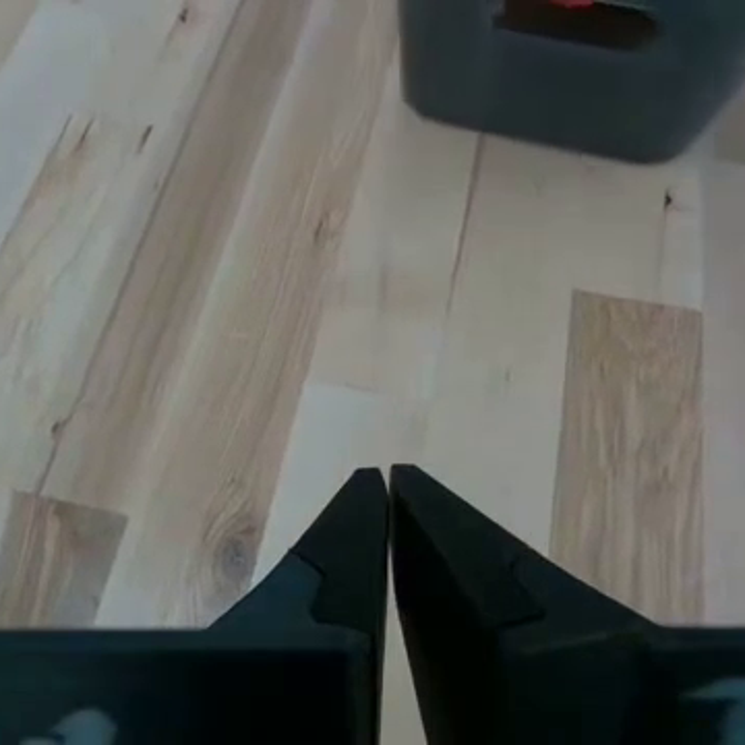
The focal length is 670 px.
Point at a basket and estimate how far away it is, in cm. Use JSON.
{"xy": [563, 104], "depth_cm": 25.5}
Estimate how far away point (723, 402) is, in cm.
22.4
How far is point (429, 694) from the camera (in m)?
0.082
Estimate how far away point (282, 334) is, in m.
0.241
